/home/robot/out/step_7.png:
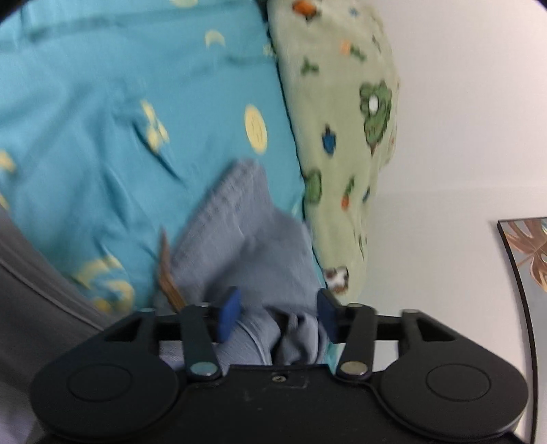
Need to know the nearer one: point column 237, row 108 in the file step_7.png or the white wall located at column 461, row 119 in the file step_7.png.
point column 237, row 108 in the file step_7.png
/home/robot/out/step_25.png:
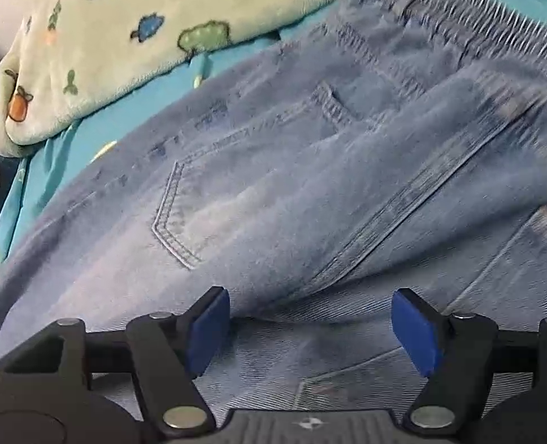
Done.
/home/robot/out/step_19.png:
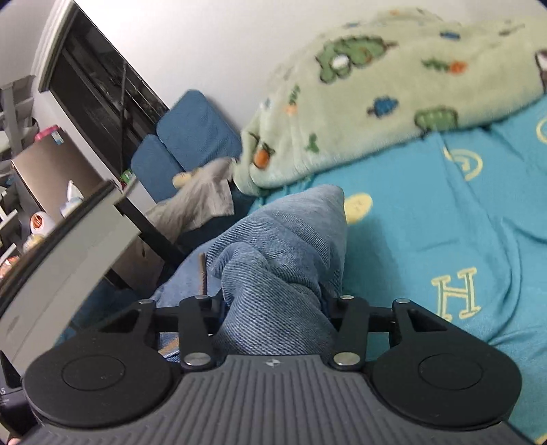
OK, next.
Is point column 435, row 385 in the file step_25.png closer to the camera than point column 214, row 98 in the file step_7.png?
Yes.
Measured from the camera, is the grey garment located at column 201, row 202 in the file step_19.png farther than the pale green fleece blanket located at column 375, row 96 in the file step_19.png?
Yes.
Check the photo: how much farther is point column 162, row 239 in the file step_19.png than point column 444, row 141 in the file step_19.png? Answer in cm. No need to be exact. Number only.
43
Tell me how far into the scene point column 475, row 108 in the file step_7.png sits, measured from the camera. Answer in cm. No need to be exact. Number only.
76
